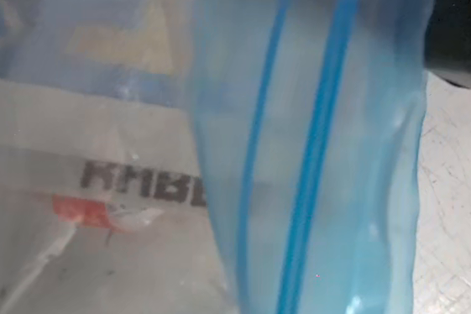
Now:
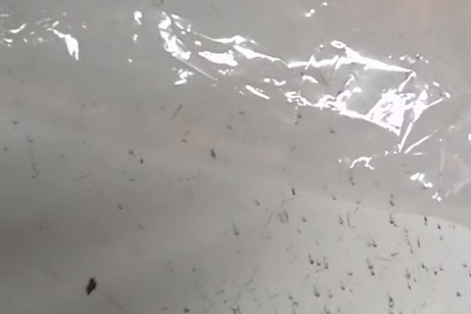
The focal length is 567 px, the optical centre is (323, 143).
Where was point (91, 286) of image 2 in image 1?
out of view
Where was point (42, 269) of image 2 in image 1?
out of view
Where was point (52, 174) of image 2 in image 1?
out of view
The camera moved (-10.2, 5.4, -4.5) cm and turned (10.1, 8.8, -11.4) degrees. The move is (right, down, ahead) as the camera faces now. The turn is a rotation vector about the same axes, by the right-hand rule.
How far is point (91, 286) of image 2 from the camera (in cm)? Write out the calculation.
In image 1: out of view, so can't triangulate
Estimated depth: about 15.7 cm
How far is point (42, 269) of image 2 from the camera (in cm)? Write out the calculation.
In image 1: out of view, so can't triangulate
Estimated depth: about 15.2 cm
